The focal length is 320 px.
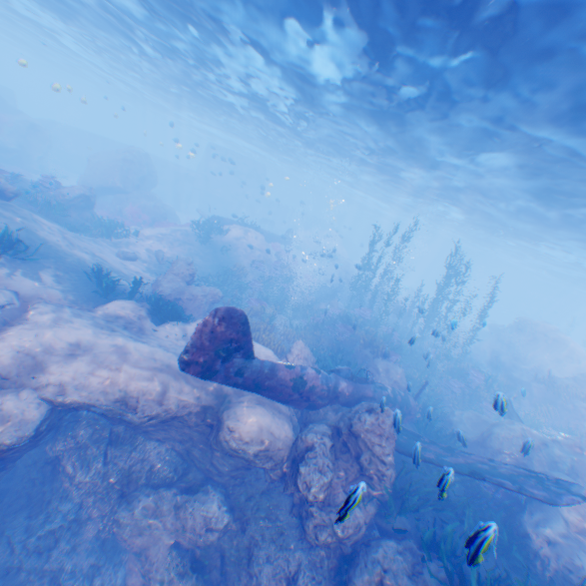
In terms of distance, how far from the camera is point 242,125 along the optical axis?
35511mm

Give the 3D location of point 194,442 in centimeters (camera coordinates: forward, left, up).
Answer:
(991, 299, -455)

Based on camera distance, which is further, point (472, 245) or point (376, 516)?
point (472, 245)

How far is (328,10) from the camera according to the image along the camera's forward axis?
10392mm

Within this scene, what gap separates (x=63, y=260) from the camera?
1257 cm

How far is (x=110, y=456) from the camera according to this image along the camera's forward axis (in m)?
9.36

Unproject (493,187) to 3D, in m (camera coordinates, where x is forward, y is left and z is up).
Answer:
(20.81, -13.46, 7.10)

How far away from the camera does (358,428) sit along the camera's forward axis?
8658mm

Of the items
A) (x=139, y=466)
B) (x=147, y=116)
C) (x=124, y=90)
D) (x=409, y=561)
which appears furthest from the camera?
(x=147, y=116)

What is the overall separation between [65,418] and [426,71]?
16519 millimetres

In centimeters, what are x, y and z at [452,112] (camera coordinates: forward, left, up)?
(1348, -694, 784)

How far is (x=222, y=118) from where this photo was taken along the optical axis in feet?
119

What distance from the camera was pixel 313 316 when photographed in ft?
64.8

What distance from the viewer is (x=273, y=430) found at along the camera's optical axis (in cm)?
876

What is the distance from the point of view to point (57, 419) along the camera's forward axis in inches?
338

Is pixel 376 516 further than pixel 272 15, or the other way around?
pixel 272 15

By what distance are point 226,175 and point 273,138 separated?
15.6 metres

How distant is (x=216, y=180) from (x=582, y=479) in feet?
158

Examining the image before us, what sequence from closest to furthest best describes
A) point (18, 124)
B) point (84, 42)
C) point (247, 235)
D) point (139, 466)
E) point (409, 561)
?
point (409, 561)
point (139, 466)
point (247, 235)
point (84, 42)
point (18, 124)

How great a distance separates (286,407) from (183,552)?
4.62 meters

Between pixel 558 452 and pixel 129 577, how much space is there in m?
15.2

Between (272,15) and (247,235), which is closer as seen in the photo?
(272,15)

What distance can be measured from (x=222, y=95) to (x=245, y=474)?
1101 inches
